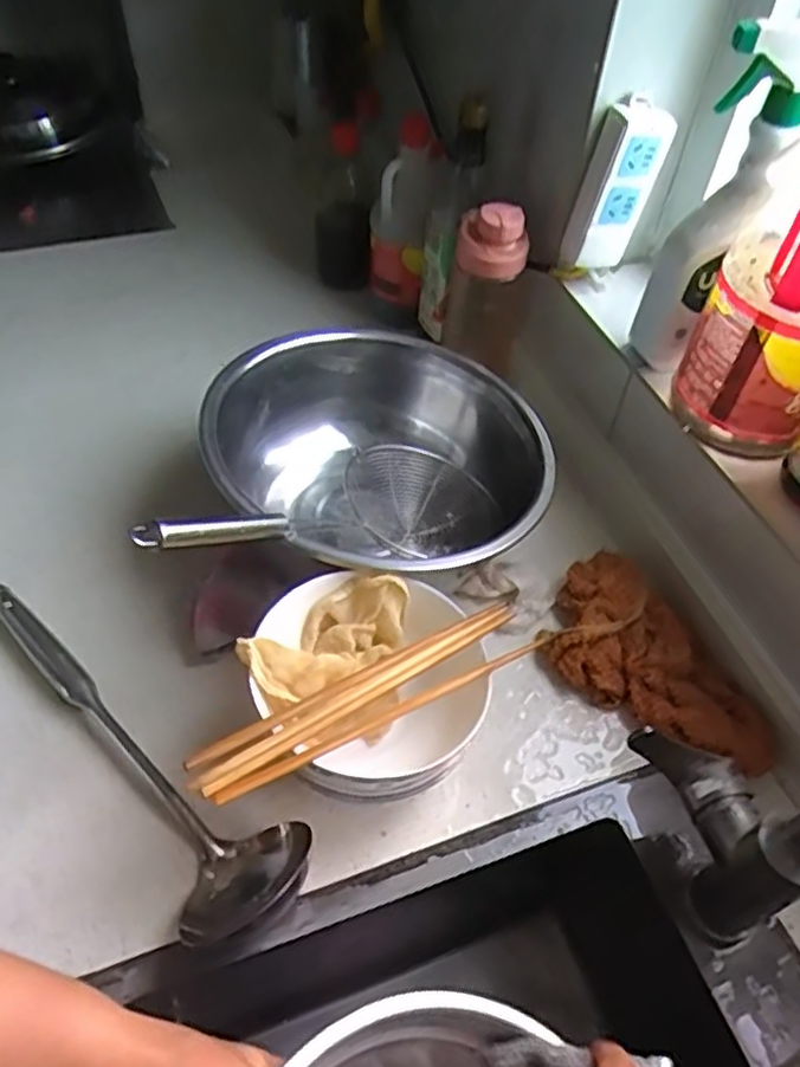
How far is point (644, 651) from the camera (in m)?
0.57
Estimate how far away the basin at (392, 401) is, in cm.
64.8
